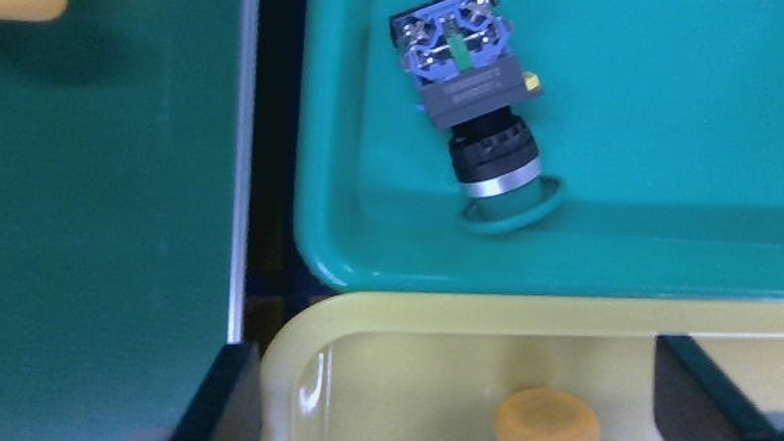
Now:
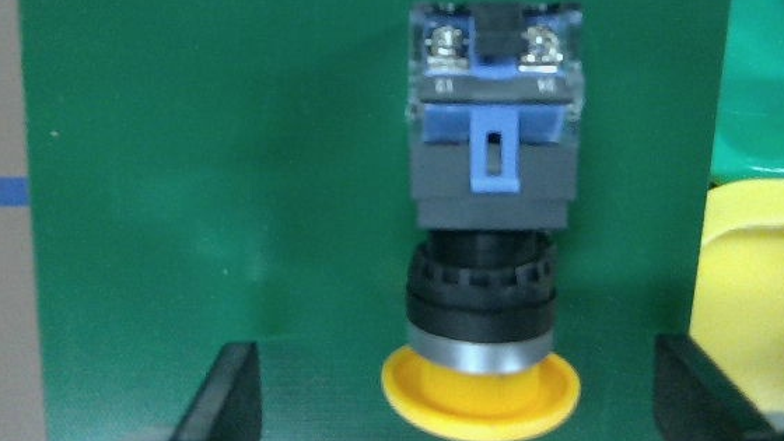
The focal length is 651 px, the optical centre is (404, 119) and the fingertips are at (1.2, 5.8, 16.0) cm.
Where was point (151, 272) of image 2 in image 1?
out of view
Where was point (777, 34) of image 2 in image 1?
[423, 155]
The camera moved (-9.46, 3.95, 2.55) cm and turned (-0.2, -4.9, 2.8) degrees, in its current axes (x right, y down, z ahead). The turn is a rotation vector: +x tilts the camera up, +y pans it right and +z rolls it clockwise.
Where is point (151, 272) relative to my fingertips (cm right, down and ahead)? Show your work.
In image 1: out of view, so can't triangulate
Estimated depth ≈ 14.5 cm
Right of the camera = (x − centre x) × depth ÷ focal length = (151 − 404) × 14.5 ÷ 651 = -5.6 cm
Down from the camera = (y − centre y) × depth ÷ focal length = (272 − 119) × 14.5 ÷ 651 = 3.4 cm
Offset = (right, down, depth) − fingertips = (-5.6, 3.4, 14.5) − (1.2, 5.8, 16.0) = (-6.8, -2.4, -1.5) cm
Between the fingers? no
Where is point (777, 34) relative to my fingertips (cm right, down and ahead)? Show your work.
In image 1: (423, 155)
Lens distortion: small
With the camera's turn undone = (423, 155) rotated by (0.2, 4.9, -2.8) degrees = (481, 151)
Disparity in x = 481 − 777 = -296 px
Pixels from centre = 481 − 404 = 77 px
Depth = (focal length × move right − pixels from centre × move ahead) ÷ disparity = (651 × (-9.46) − 77 × 2.55) ÷ (-296) = (-6158.46 − 196.35) ÷ (-296) = -6354.81 ÷ (-296) = 21.5 cm
Right of the camera = (x − centre x) × depth ÷ focal length = (777 − 404) × 21.5 ÷ 651 = 12.3 cm
Down from the camera = (y − centre y) × depth ÷ focal length = (34 − 119) × 21.5 ÷ 651 = -2.8 cm
Offset = (right, down, depth) − fingertips = (12.3, -2.8, 21.5) − (1.2, 5.8, 16.0) = (11.1, -8.6, 5.5) cm
Between the fingers? no
